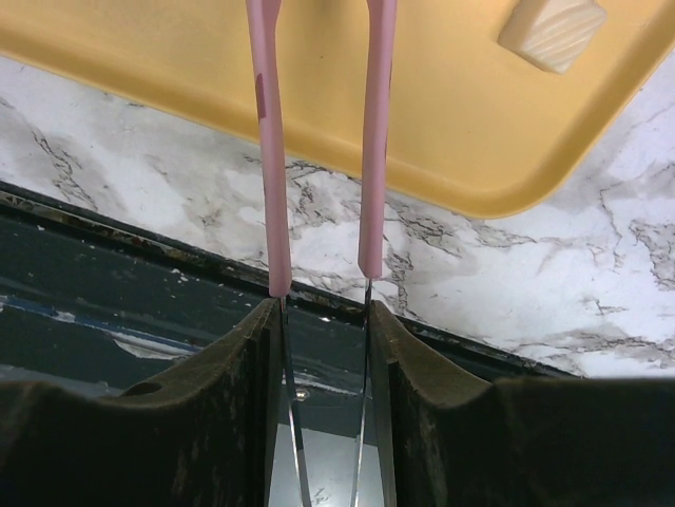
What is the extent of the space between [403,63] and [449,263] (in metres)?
0.113

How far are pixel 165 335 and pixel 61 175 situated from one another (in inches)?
4.47

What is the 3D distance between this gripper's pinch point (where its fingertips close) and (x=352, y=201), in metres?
0.075

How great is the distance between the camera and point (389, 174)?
19.0 cm

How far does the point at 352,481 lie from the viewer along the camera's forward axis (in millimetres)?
400

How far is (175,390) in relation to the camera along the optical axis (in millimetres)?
71

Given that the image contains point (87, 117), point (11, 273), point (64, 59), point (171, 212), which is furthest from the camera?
point (11, 273)

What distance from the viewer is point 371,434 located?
347 mm

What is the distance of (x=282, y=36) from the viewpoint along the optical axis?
0.156 metres

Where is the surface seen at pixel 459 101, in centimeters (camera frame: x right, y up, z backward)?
(5.0, 6.5, -17.5)

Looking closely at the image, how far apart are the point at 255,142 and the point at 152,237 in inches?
3.61

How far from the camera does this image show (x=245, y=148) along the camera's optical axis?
18.7 cm

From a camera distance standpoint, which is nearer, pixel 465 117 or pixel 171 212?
pixel 465 117

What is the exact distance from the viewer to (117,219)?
20.7cm

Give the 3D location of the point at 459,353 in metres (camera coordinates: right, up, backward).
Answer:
(0.083, -0.068, -0.290)

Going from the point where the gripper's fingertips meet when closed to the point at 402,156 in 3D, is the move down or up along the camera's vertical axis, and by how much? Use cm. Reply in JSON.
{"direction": "up", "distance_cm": 6.5}

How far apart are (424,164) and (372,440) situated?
0.852ft

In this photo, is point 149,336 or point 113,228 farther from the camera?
point 149,336

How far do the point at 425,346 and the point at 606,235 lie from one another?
0.184 m

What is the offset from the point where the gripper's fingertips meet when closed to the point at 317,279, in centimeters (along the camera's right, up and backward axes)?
(-0.7, 0.6, -8.9)

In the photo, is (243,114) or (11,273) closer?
(243,114)

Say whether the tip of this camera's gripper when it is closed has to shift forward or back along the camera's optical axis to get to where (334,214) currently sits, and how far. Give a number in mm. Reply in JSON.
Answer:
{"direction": "forward", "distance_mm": 62}

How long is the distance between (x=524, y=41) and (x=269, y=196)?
0.359 ft

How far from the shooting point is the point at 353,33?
0.157 metres

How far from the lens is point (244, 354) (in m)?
0.094

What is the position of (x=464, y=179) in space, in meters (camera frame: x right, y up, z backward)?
(0.059, 0.037, -0.198)

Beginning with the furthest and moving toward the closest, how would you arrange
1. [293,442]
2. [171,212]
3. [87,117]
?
[293,442]
[171,212]
[87,117]
